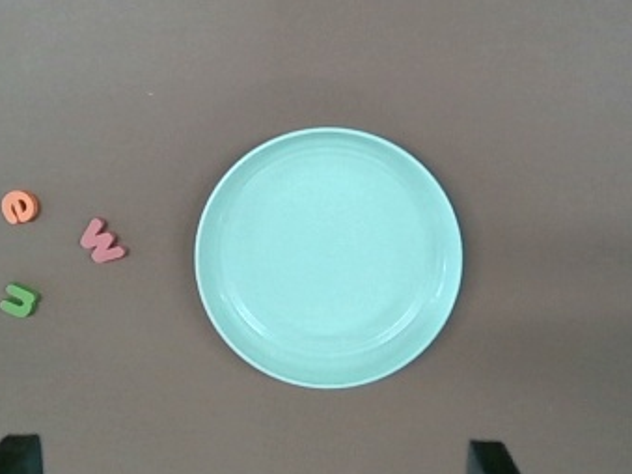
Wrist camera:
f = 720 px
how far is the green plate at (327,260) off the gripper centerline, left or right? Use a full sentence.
Measured left/right from the fingertips, the green plate sits 2.9 cm to the right.
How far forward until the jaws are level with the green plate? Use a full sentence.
Along the tool axis, the green plate sits beyond the tool tip by 39.0 cm.
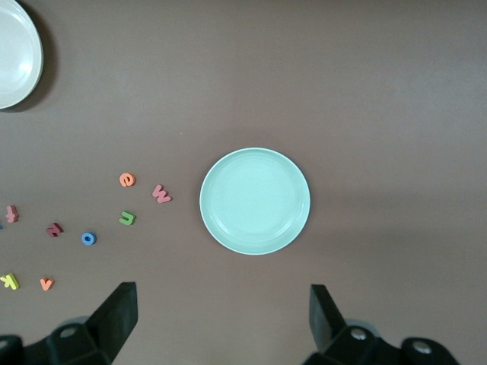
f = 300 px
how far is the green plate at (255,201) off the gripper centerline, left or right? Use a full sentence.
Measured left/right from the fingertips, the green plate sits 3.3 cm to the right.
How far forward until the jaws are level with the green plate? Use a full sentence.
Along the tool axis, the green plate sits beyond the tool tip by 38.6 cm.
